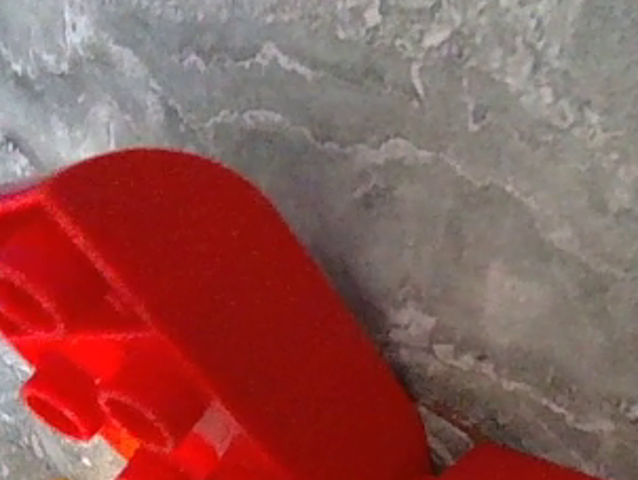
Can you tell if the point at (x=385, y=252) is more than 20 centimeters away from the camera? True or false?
False.
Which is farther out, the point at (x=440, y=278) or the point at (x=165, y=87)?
The point at (x=165, y=87).
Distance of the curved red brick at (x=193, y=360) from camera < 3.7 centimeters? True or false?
False.
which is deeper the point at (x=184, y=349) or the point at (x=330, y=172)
The point at (x=330, y=172).
